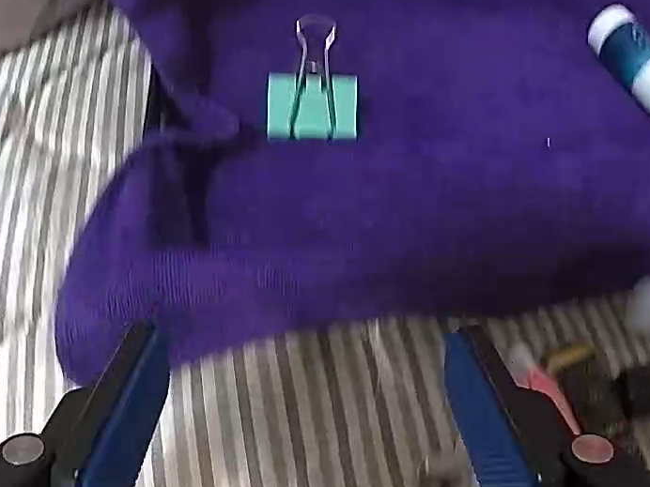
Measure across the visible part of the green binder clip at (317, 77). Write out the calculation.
Physical span ≈ 3.9 cm
Edge pixels: (270, 76), (355, 78)
Span in pixels = √((355 − 270)² + (78 − 76)²) = 85 px
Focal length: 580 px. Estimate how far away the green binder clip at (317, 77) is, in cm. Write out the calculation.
Distance = focal length × physical span / span in pixels = 580 × 3.9 / 85 = 26.6 cm
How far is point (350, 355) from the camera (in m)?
0.205
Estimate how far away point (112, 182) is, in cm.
19.9
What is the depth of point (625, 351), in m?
0.207
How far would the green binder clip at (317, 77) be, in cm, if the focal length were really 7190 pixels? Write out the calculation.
Distance = focal length × physical span / span in pixels = 7190 × 3.9 / 85 = 329.9 cm
